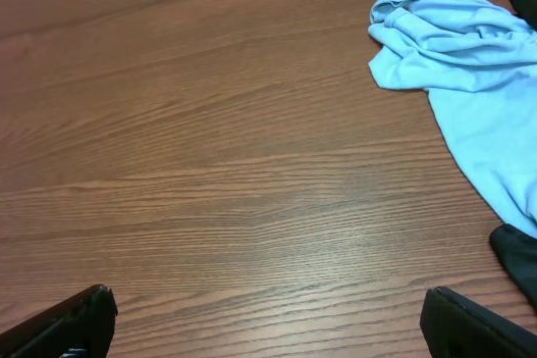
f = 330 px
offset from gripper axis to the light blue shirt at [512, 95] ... Right: 28 centimetres, up: 1 centimetre.
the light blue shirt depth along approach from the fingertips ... 32 centimetres.
